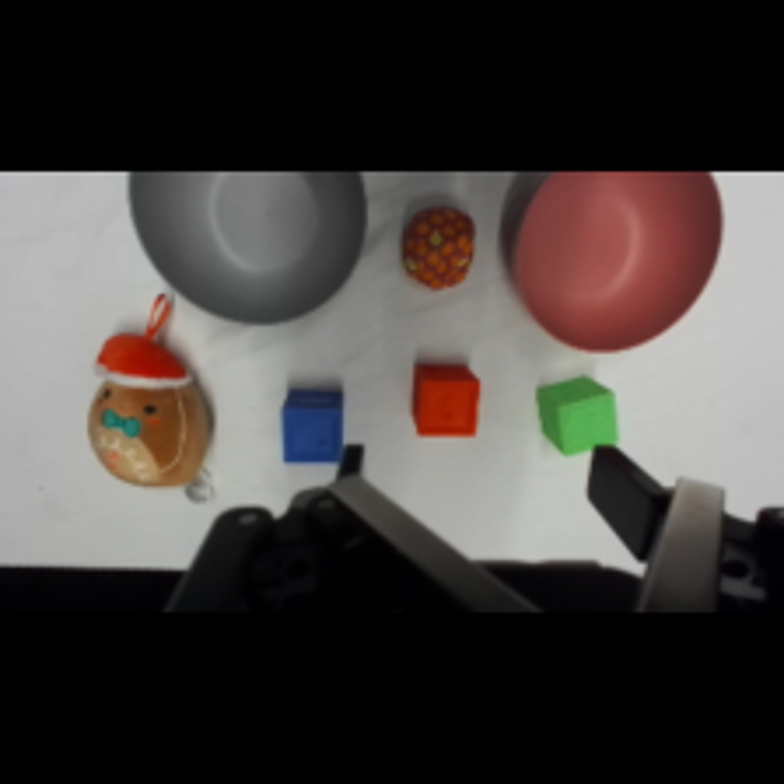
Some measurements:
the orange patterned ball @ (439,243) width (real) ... 0.055 metres
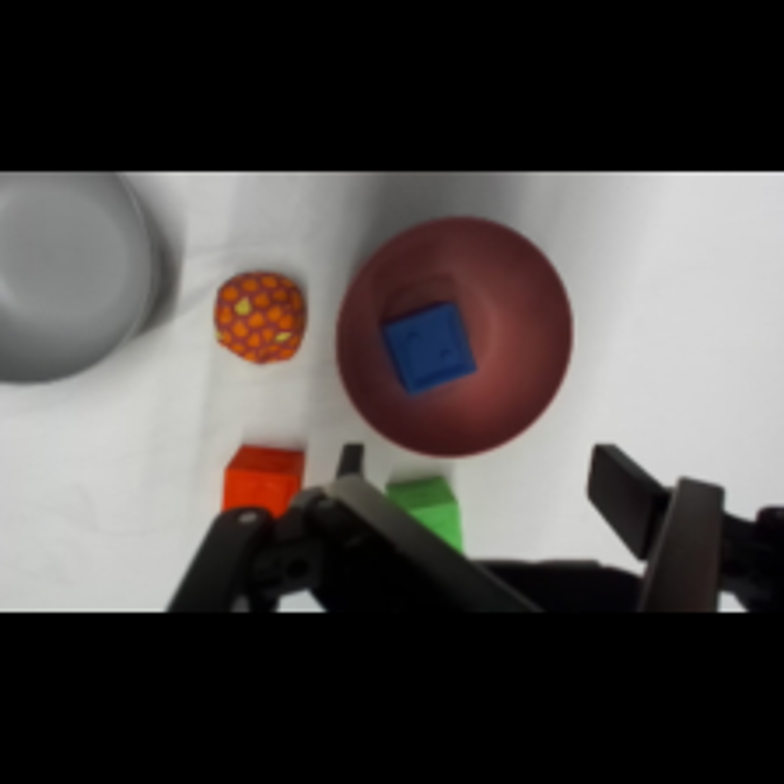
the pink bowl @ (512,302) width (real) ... 0.170 metres
